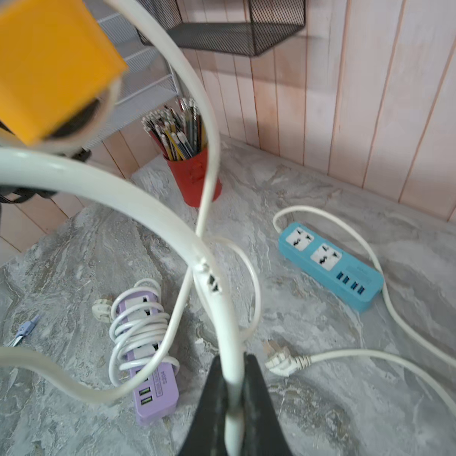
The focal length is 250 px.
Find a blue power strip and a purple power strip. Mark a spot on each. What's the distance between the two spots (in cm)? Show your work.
Blue power strip: pixel (349, 277), depth: about 35.5 cm
Purple power strip: pixel (157, 393), depth: about 30.4 cm
Gap in the image plane: about 27.9 cm
Depth gap = 35.5 - 30.4 = 5.1 cm
Straight-line distance = sqrt(gap in the image plane^2 + depth gap^2) = sqrt(27.9^2 + 5.1^2) = 28.4 cm
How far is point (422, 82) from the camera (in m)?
0.36
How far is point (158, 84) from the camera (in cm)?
66.8
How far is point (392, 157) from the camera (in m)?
0.45
